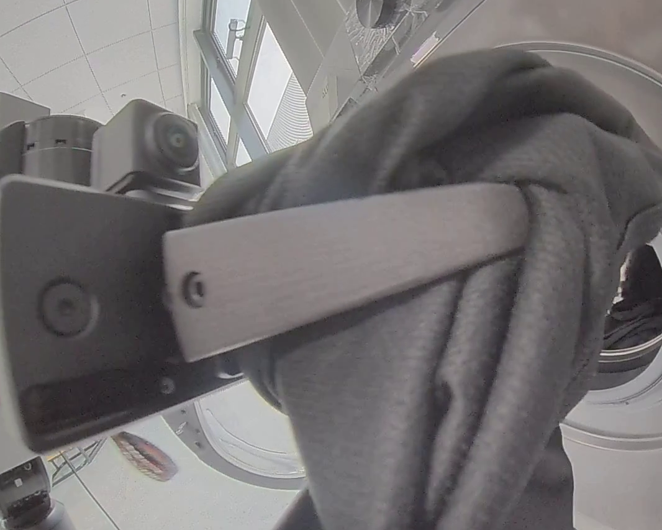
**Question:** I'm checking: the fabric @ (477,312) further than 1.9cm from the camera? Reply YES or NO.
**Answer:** YES

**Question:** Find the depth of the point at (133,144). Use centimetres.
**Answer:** roughly 9.0cm

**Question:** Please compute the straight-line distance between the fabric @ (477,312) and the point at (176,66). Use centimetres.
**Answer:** roughly 383.2cm

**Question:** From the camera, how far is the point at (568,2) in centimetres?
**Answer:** roughly 13.2cm

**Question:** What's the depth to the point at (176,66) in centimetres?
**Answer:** roughly 287.1cm

